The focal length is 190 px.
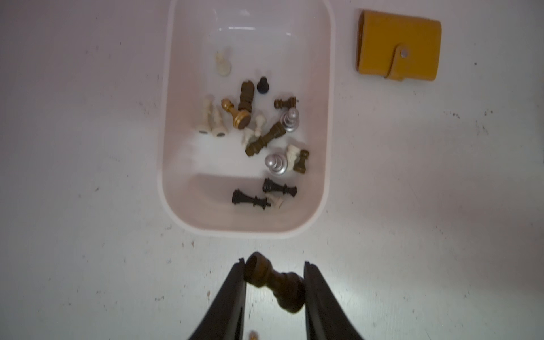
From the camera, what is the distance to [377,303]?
249 mm

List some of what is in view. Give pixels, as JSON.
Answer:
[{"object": "storage box", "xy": [244, 233]}]

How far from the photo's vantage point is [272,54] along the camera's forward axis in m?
0.248

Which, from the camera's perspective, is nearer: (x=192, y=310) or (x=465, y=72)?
(x=192, y=310)

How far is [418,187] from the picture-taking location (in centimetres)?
25.7

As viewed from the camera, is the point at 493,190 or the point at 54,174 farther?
the point at 493,190

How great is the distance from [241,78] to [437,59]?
0.837ft

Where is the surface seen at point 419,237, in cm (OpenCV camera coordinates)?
(19.8, 8.9, 25.5)

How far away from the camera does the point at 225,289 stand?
0.075 m

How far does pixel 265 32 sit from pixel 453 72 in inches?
10.45

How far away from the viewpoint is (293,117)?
9.24 inches

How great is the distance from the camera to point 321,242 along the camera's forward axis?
248mm

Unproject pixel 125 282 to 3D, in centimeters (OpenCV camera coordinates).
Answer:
(-18.0, 13.2, 23.2)

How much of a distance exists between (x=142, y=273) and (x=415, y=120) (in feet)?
1.315

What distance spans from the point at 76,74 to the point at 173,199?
0.208 m

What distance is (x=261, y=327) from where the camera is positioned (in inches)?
9.43

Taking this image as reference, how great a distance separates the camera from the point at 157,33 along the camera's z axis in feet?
0.803
